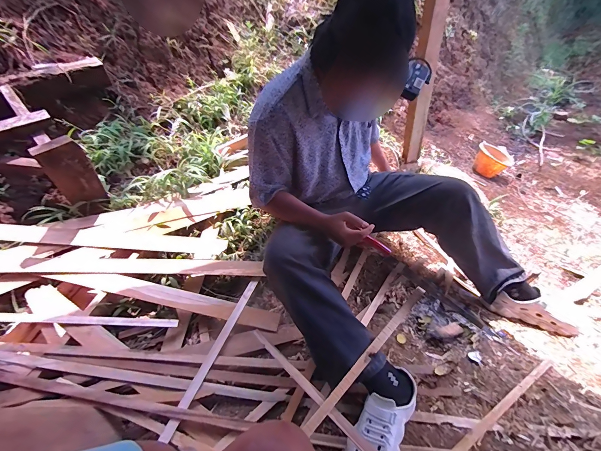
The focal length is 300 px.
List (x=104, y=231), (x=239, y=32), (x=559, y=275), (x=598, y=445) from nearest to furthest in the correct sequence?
1. (x=598, y=445)
2. (x=104, y=231)
3. (x=559, y=275)
4. (x=239, y=32)

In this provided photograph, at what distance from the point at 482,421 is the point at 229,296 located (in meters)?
0.769

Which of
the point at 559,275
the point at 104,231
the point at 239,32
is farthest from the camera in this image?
the point at 239,32

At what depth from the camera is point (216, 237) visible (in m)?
1.125

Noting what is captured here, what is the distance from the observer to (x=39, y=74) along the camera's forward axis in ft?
4.340

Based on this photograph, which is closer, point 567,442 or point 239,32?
point 567,442

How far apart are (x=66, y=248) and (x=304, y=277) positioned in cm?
87.6

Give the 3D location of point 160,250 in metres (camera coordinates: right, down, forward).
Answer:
(-0.492, 0.089, 1.057)

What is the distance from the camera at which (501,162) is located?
7.692ft

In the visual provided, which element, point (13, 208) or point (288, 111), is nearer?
point (288, 111)

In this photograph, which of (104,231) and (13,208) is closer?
(104,231)

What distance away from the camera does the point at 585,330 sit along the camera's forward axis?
3.434ft

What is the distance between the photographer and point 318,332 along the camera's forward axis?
0.703 metres

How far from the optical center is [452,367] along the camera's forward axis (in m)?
0.838

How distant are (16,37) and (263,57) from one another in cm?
120.3

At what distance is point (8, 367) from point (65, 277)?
0.290 metres

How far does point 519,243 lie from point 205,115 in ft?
5.803

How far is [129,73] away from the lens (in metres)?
1.620

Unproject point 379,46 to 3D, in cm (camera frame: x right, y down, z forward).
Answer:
(18.5, -41.6, 69.7)

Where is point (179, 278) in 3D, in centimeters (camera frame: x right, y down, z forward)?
(-40.6, 17.7, 100.4)

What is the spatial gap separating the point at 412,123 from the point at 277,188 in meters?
0.990

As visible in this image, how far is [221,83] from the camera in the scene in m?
1.664

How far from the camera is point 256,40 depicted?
195.2 centimetres
